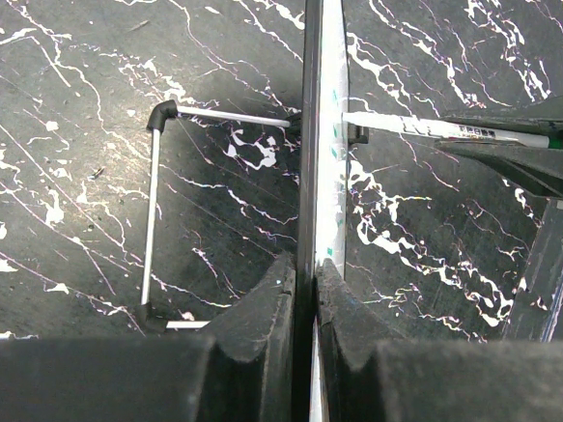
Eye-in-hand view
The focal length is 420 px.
<question>Right or left: which way to slide the gripper toward the marker at (399, 124)?</question>
<answer>right</answer>
<question>How far does the arm still need to advance before the fingertips are even with the marker at (399, 124)?</question>
<answer>0.119 metres</answer>
